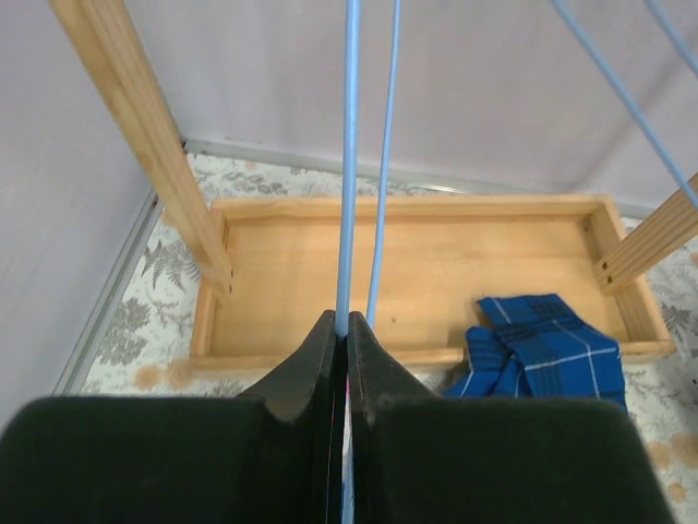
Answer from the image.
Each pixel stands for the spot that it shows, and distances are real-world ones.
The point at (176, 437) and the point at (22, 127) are 531 mm apart.
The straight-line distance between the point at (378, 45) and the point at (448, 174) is 245 mm.
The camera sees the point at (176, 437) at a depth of 32 mm.
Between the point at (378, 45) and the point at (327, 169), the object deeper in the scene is the point at (327, 169).
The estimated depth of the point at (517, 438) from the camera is 32 mm.
